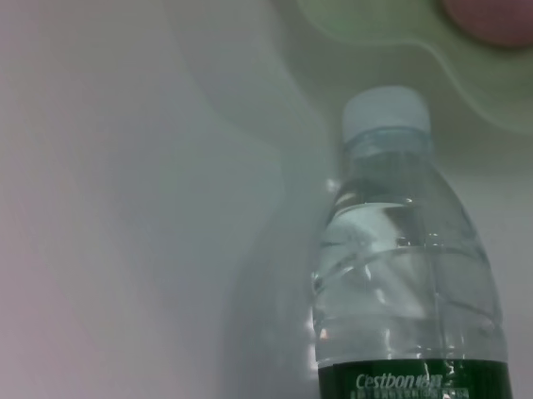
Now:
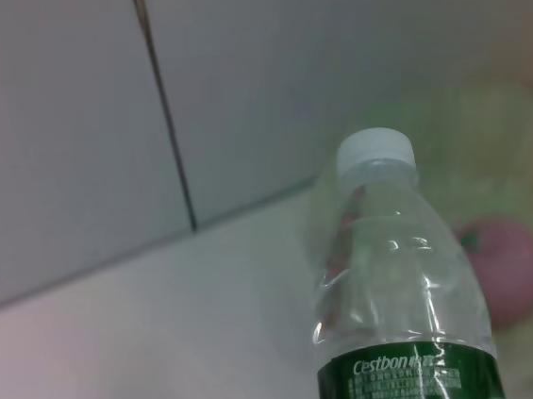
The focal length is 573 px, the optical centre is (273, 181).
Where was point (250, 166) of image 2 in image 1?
out of view
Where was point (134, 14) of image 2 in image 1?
out of view
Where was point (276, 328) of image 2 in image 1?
[210, 88]
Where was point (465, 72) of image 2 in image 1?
out of view
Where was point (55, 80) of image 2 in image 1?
out of view
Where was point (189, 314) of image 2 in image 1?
[82, 77]
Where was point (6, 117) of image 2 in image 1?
out of view
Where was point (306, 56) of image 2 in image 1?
out of view
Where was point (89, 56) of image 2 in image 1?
out of view
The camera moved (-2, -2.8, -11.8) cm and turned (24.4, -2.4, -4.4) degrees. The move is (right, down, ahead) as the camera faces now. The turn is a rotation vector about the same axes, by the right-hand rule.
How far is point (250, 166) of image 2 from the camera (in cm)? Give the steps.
Same point in image 1: out of view, so can't triangulate
Depth ≈ 40.6 cm
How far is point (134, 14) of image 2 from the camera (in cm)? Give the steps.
Same point in image 1: out of view, so can't triangulate
Depth ≈ 29.2 cm
